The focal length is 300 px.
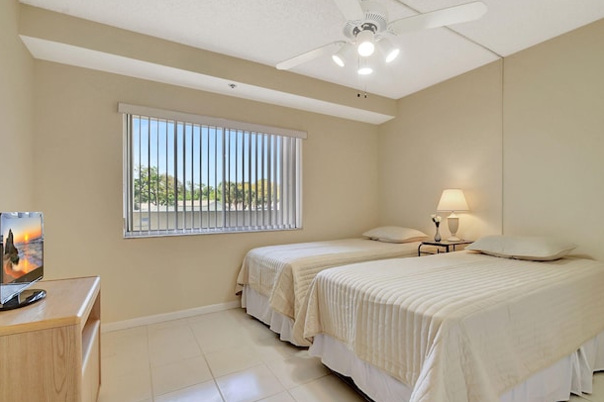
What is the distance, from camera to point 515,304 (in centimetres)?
145

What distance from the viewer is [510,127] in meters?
2.94

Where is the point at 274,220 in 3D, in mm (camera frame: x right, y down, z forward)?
(-338, 239, 3684)

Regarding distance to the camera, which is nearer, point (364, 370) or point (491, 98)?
point (364, 370)

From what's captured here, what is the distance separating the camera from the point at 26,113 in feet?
7.58

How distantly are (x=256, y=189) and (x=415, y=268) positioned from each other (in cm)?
208

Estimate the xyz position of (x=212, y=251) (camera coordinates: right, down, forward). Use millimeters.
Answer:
(-972, 542, 3228)

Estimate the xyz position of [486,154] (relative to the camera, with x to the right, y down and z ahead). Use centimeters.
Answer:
(199, -50, 314)

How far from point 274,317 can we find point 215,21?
2.55 m

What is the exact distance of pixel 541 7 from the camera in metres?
2.20

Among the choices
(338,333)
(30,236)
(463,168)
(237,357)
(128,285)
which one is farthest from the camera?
(463,168)

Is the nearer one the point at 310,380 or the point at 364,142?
the point at 310,380

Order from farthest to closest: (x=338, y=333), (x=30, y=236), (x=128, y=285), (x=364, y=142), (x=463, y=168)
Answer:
(x=364, y=142)
(x=463, y=168)
(x=128, y=285)
(x=338, y=333)
(x=30, y=236)

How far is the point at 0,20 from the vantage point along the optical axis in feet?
6.01

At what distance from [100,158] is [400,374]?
2.92m

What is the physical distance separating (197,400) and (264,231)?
1.97 metres

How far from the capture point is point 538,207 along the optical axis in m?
2.75

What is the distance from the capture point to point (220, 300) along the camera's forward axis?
327cm

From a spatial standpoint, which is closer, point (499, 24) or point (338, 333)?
point (338, 333)

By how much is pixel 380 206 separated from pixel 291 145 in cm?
171

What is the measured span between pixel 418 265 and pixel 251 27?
7.61 ft

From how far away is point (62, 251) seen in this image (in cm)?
259

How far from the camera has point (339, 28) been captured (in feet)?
7.96
